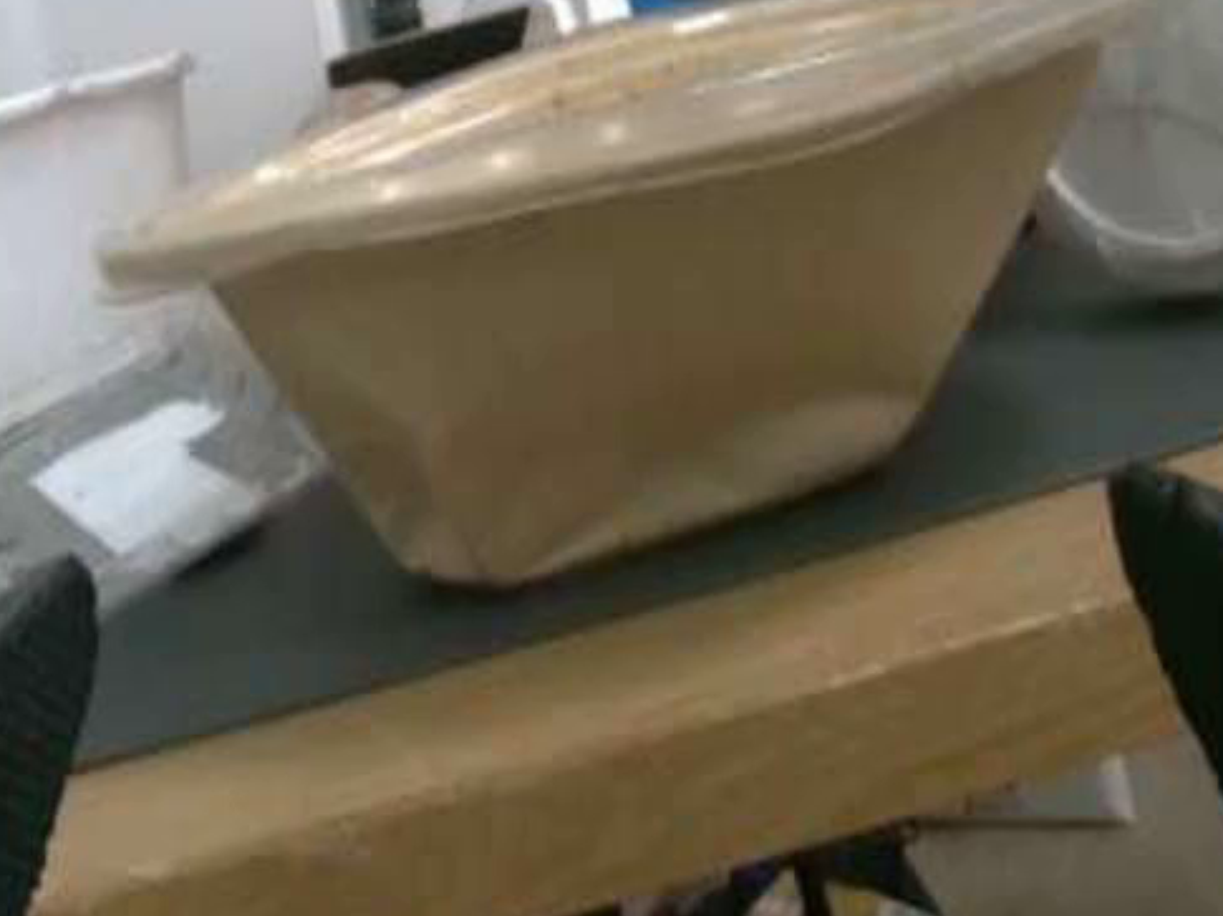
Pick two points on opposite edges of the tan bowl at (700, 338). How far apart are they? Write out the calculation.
Actual size: about 11.5 cm
Edge pixels: (597, 29), (757, 508)
Size in pixels = sqrt((757 - 597)^2 + (508 - 29)^2) = 505 px
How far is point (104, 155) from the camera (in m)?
0.46
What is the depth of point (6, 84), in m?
0.78
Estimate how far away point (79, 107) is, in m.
0.44
